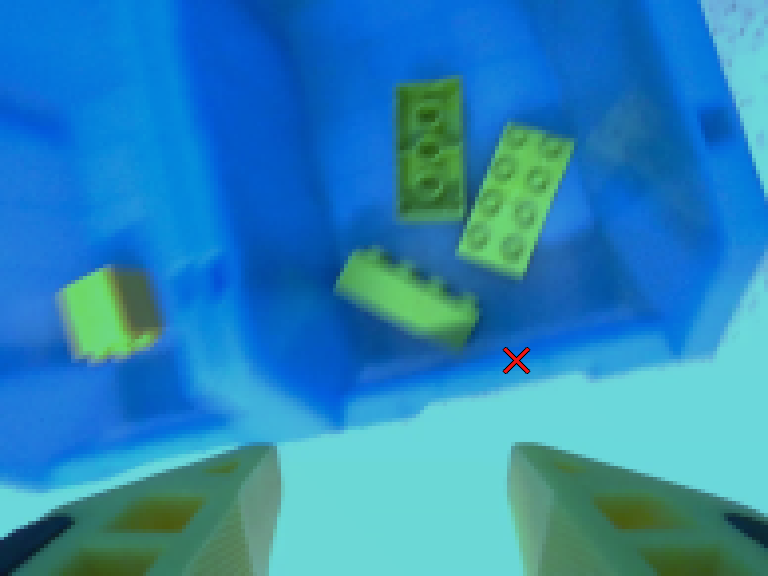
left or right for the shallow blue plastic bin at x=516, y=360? right
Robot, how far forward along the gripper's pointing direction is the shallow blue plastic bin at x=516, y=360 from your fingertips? approx. 8.2 centimetres
